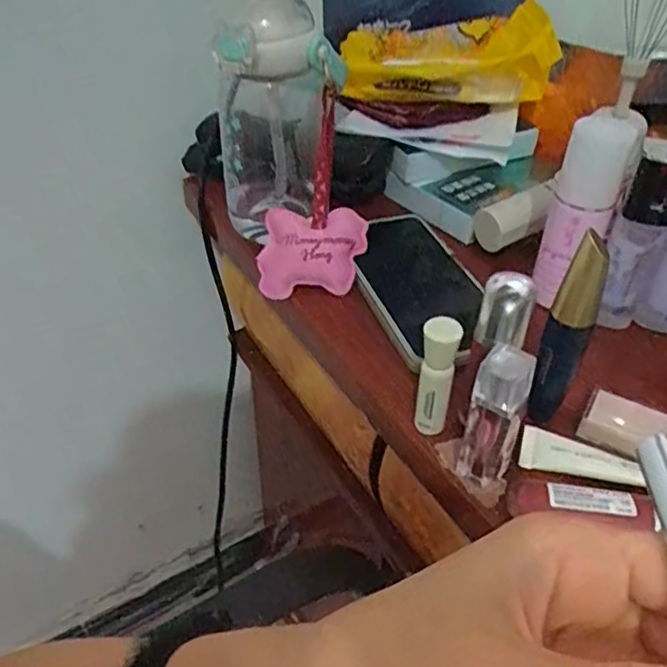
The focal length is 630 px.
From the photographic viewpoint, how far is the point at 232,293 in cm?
63.4

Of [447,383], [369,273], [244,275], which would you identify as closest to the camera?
[447,383]

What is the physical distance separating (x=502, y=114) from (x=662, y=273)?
0.228 meters

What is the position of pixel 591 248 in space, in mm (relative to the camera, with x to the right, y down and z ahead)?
(120, -40, 292)

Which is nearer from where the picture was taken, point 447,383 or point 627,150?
point 447,383

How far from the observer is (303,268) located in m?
0.439

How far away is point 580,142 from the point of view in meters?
0.375

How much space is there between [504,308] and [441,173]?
0.253 meters

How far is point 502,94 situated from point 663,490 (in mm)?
459

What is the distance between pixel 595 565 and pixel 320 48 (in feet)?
1.121

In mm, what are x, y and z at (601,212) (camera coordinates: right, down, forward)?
(169, -76, 394)

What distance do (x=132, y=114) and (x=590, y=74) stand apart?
1.426ft

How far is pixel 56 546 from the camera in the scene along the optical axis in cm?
82.6

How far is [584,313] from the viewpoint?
308mm

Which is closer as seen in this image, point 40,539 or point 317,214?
point 317,214

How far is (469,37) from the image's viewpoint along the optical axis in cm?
59.1

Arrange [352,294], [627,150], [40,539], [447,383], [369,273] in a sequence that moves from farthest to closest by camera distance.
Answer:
[40,539]
[369,273]
[352,294]
[627,150]
[447,383]

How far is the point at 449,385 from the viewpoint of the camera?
0.331 m

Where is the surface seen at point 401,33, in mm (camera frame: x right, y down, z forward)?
(66, -295, 614)

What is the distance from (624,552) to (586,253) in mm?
173

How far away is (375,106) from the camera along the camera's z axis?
1.800 ft

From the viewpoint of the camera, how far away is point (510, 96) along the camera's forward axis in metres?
0.542

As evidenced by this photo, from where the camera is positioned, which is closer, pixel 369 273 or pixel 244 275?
pixel 369 273
